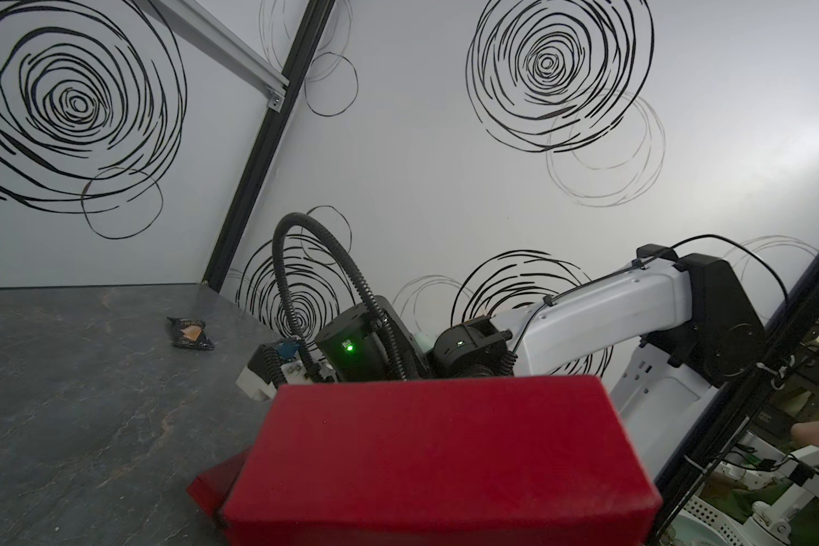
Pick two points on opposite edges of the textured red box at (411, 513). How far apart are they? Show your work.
Real size ~ 8.4 cm
Opposite edges: (221, 513), (653, 513)
Apparent size = 653 - 221 = 432 px
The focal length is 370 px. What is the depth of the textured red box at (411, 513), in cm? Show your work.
Distance = focal length * real size / apparent size = 370 * 8.4 / 432 = 7.2 cm
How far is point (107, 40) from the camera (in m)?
0.48
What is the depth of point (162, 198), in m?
0.65
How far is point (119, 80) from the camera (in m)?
0.52
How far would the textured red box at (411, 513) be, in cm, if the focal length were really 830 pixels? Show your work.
Distance = focal length * real size / apparent size = 830 * 8.4 / 432 = 16.1 cm
